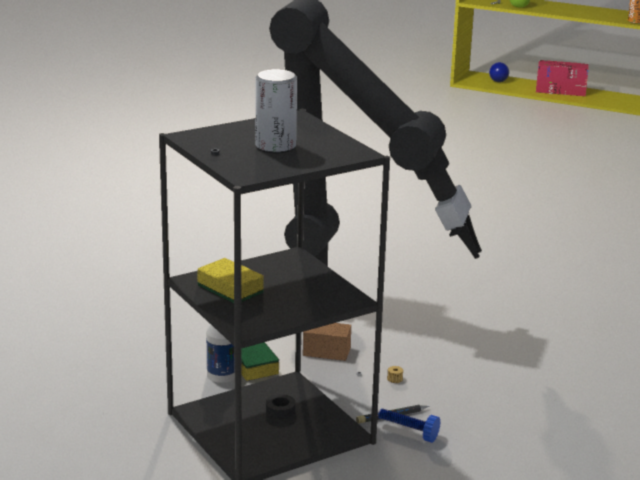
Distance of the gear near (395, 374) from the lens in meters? The depth is 2.4 m.
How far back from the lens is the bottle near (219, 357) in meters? It's about 2.4 m away.
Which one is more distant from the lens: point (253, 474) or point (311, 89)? Point (311, 89), by depth.
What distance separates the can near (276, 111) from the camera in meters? 2.0 m.
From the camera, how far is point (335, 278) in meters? Point (335, 278) sits about 2.2 m away.
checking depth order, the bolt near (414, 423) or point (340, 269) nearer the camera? The bolt near (414, 423) sits closer.
